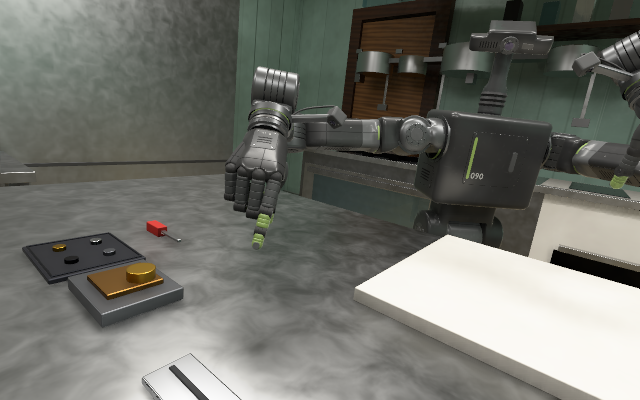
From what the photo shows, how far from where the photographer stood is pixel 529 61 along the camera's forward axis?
2557mm

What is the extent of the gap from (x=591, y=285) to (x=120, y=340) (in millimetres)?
748

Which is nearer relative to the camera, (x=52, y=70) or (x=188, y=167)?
(x=52, y=70)

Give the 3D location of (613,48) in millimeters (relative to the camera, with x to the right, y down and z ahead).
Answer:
(466, -241, 529)

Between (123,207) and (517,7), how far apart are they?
9.796 ft

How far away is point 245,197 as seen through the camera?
1.405 ft

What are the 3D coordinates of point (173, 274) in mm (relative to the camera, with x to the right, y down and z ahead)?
(-230, 117, 523)

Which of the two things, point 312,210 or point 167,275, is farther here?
point 312,210

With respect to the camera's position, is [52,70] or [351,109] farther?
[351,109]

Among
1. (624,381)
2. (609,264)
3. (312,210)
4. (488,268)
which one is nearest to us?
(624,381)

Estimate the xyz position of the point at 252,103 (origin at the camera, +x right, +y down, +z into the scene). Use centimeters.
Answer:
(-10.1, -14.4, 49.7)

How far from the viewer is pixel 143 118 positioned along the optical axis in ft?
6.75

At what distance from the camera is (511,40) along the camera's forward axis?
0.79 m

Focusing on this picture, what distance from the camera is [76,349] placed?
1.134 ft

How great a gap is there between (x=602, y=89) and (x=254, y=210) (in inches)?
124.68

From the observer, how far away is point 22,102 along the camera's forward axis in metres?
1.61

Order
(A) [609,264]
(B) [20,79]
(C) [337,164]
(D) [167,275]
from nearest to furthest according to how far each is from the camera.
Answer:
(D) [167,275], (B) [20,79], (A) [609,264], (C) [337,164]

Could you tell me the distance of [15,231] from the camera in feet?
2.03

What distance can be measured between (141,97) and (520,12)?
279.7 centimetres

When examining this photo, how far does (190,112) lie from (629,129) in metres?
3.17

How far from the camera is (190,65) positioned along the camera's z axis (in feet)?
7.26

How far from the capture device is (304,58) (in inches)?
168.03

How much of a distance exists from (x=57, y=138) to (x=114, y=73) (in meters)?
0.47
